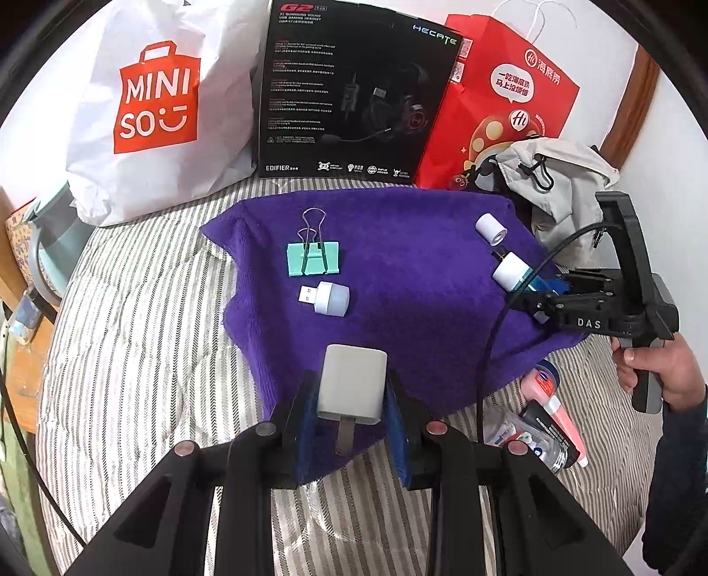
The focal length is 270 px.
The range from the camera to the purple towel at pixel [398, 284] is 9.1 inches.
The camera's distance to the spot at pixel [367, 314] comes out to 8.2 inches.
The segment joining the purple towel at pixel [398, 284] and the black headset box at pixel [354, 89] has a length of 8.6 inches.
Looking through the camera, the white plug adapter at pixel [352, 387] is about 3.9 inches away.
The distance between the lens and the white roll at pixel [490, 228] is 11.2 inches.
Looking through the camera, the striped bedding at pixel [133, 355] is about 6.2 inches away.
The Euclidean distance from the red bag at pixel [500, 102] to the bottle at pixel [544, 417] measures 13.8 inches.
Ranking the red bag at pixel [500, 102] and the small white USB light at pixel [328, 298] by depth, the farther comes out as the red bag.
